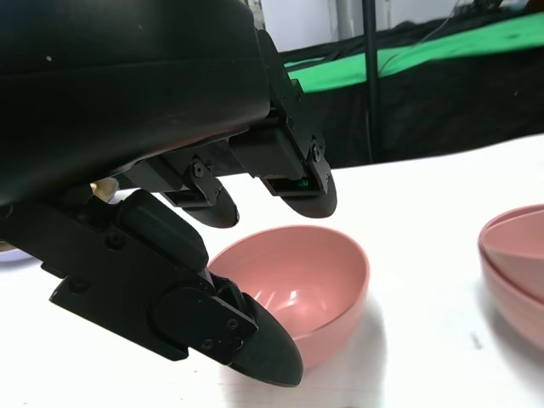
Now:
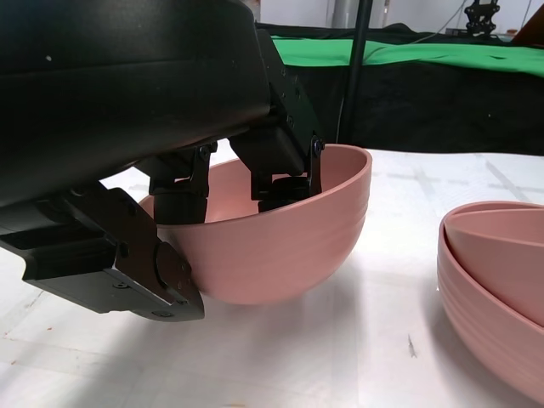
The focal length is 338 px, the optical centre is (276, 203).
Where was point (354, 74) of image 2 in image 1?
[372, 87]
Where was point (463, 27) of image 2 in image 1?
[471, 2]
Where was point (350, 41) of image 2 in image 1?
[362, 55]
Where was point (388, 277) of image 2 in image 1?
[445, 284]
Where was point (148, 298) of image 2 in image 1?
on the gripper
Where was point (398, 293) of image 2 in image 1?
[456, 297]
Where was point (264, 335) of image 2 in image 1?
[353, 351]
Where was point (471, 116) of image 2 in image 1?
[497, 98]
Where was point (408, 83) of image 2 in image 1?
[427, 84]
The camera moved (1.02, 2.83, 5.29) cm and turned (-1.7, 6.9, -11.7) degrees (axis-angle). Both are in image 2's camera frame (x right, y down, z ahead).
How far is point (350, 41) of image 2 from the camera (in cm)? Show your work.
Same point in image 1: (362, 55)
Lens distortion: small
Without the rotation = (362, 55) rotated by (1.7, -6.9, 11.7) degrees = (349, 64)
Parallax in y = 64 - 41 = 23 px
Pixels from centre = 64 - 203 = -139 px
Depth = (focal length * move down - pixels from centre * move ahead) / parallax = (338 * 2.83 - (-139) * 5.29) / 23 = (956.54 - (-735.31)) / 23 = 1691.85 / 23 = 73.6 cm
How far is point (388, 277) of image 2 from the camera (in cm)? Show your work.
Same point in image 1: (445, 284)
Lens distortion: small
Without the rotation = (445, 284) rotated by (1.7, -6.9, 11.7) degrees = (379, 297)
Parallax in y = 297 - 277 = 20 px
Pixels from centre = 297 - 203 = 94 px
Depth = (focal length * move down - pixels from centre * move ahead) / parallax = (338 * 2.83 - 94 * 5.29) / 20 = (956.54 - 497.26) / 20 = 459.28 / 20 = 23.0 cm
